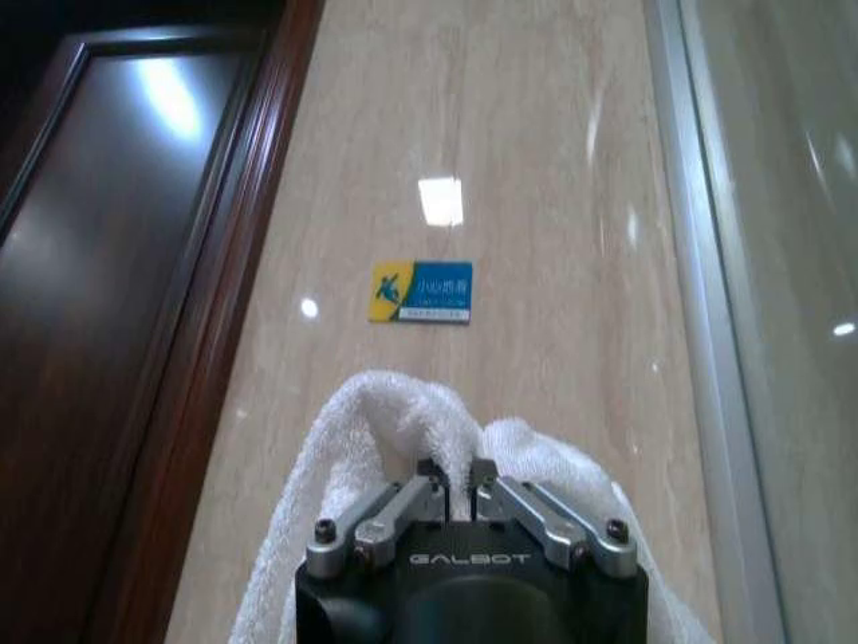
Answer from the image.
Length of the small sticker at x=412, y=291? 11.0cm
Tell me: the towel at x=385, y=421 or the small sticker at x=412, y=291, which is nearer the camera? the towel
